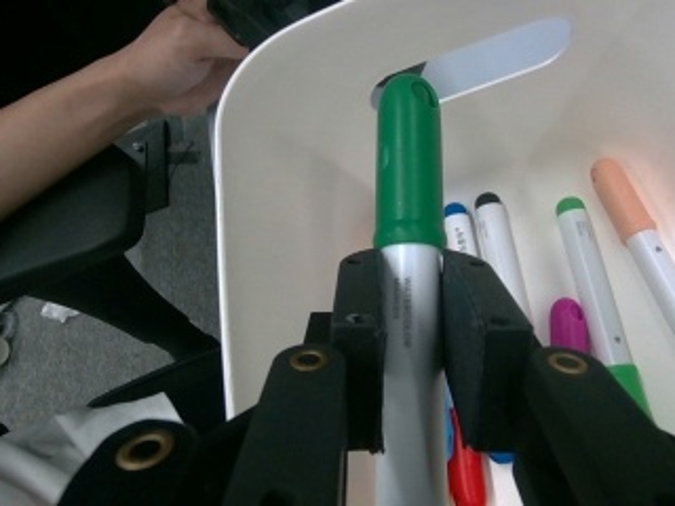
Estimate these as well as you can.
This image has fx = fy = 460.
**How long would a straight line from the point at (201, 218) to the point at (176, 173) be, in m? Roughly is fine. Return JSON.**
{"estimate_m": 0.2}

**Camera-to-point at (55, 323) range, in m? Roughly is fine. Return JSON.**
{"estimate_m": 1.2}

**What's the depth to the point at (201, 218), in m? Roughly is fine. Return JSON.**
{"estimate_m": 1.2}

